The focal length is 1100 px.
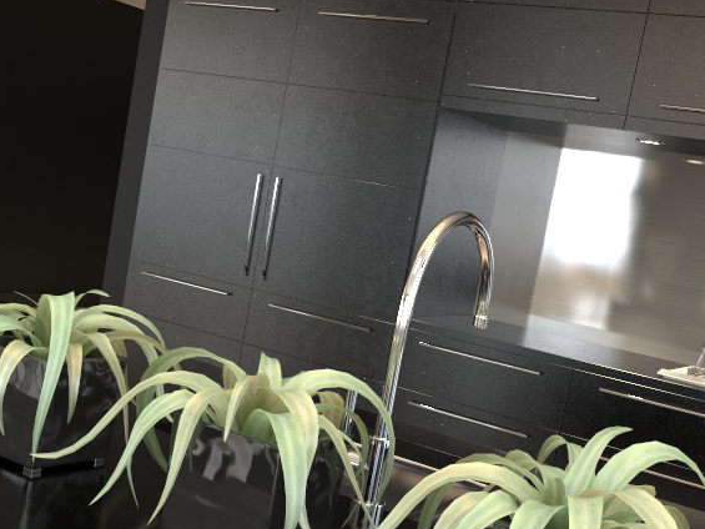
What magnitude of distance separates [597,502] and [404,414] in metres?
3.32

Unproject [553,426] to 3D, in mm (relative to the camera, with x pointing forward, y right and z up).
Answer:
(3979, 721, -583)

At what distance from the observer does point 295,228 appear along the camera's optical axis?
4.57 meters

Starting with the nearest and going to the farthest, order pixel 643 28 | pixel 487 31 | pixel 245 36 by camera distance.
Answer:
pixel 643 28
pixel 487 31
pixel 245 36

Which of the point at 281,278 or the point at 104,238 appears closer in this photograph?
the point at 281,278

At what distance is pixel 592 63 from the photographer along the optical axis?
3.96m

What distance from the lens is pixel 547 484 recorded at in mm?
1022

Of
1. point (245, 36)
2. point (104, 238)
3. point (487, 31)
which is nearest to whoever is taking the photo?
point (487, 31)

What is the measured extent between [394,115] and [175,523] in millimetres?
3273

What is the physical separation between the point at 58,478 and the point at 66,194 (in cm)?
848

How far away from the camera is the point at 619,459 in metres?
1.06

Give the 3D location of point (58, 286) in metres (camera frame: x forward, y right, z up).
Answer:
(9.64, -2.61, -0.19)

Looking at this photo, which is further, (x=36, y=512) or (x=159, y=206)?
(x=159, y=206)

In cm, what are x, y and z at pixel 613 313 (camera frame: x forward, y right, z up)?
(459, 107, -21)

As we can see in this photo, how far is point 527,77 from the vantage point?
161 inches

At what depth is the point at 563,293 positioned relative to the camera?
4.70 meters

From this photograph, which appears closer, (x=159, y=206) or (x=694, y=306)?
(x=694, y=306)

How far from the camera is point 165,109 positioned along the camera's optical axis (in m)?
4.93

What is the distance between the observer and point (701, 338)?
4.41 metres

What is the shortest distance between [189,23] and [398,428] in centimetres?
324

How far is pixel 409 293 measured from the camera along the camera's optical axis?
1.45 meters

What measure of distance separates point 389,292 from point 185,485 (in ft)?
10.3

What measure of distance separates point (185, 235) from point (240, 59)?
0.80 meters
